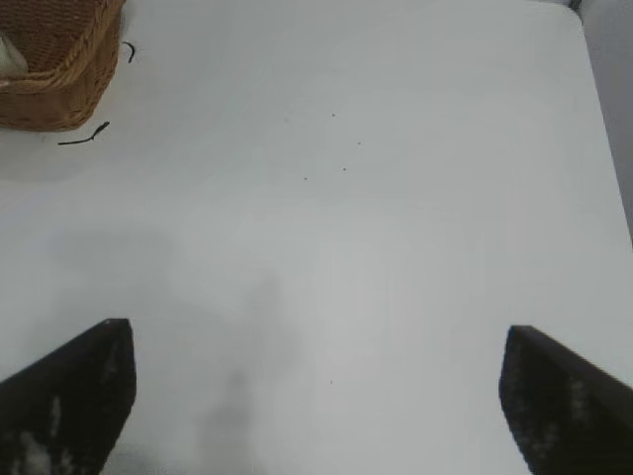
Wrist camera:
How far into the scene is the spot at pixel (x=500, y=226), counting from the camera in cm? Format: JSON
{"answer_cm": 45.1}
Give the range difference of the spot at pixel (x=575, y=69) relative to the spot at pixel (x=362, y=354). Measure in cm. Format: JSON
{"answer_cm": 20.6}
Which is further into the scene, the spot at pixel (x=609, y=320) or the spot at pixel (x=402, y=433)? Format: JSON
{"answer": "spot at pixel (x=609, y=320)"}
Find the distance between the spot at pixel (x=500, y=226) and the spot at pixel (x=362, y=354). Measure in cm. Format: JSON
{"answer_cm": 17.6}
Which one's further back, the spot at pixel (x=389, y=321) or the spot at pixel (x=485, y=218)? Format: JSON
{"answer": "spot at pixel (x=485, y=218)"}
